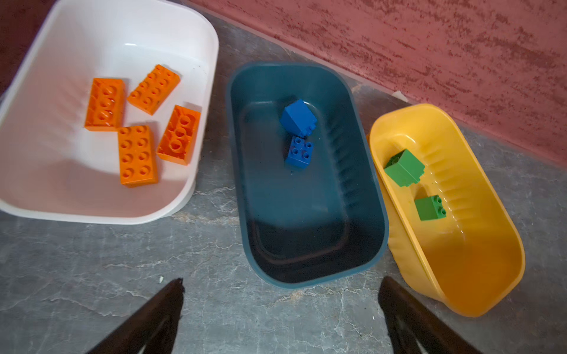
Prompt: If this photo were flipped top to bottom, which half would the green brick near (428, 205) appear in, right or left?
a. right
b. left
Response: a

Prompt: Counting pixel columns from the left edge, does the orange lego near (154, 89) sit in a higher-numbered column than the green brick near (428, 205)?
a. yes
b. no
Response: b

